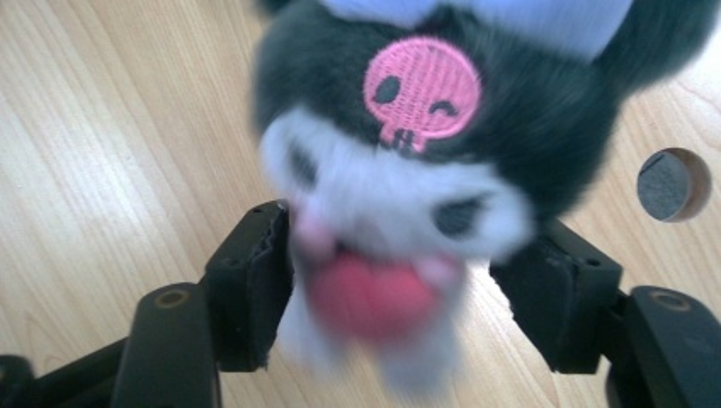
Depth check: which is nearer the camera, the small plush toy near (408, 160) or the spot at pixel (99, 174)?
small plush toy near (408, 160)

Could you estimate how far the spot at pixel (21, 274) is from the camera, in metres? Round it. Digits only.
0.24

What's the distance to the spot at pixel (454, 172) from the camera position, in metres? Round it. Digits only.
0.07

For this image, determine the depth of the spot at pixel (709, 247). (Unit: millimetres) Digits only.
243

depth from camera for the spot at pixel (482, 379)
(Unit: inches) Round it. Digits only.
10

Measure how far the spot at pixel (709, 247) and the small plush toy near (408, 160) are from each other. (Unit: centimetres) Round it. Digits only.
28

